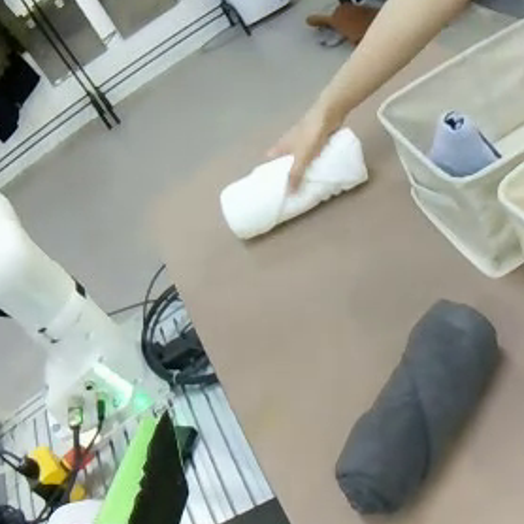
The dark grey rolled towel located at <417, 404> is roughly 3.2 in across.
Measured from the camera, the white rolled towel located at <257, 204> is 36.9 in away.
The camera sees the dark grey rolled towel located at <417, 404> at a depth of 22.8 in.
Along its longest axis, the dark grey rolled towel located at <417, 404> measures 8.3 in.
